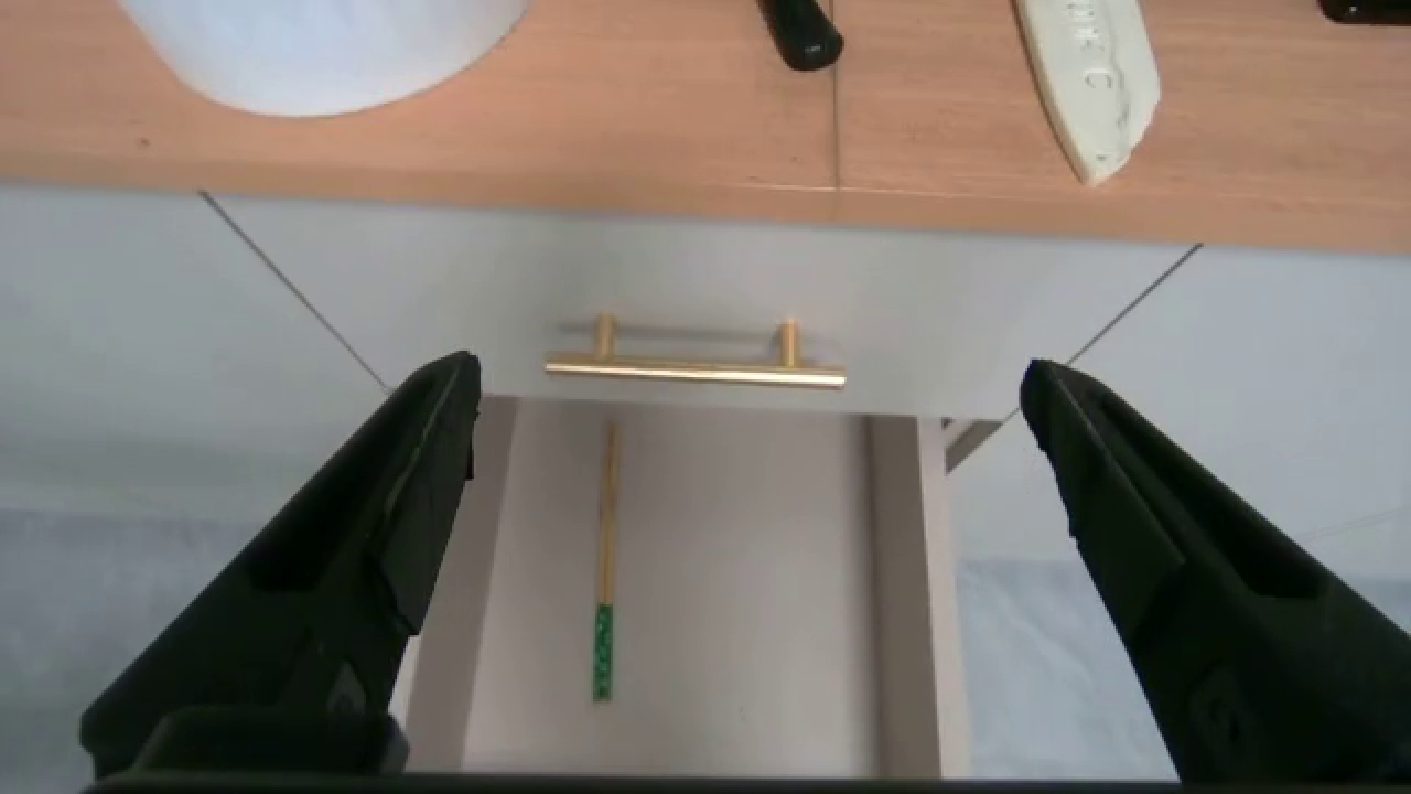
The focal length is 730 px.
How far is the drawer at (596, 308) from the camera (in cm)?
37.3
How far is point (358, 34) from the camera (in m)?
0.236
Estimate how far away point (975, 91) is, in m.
0.280
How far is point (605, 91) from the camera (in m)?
0.273
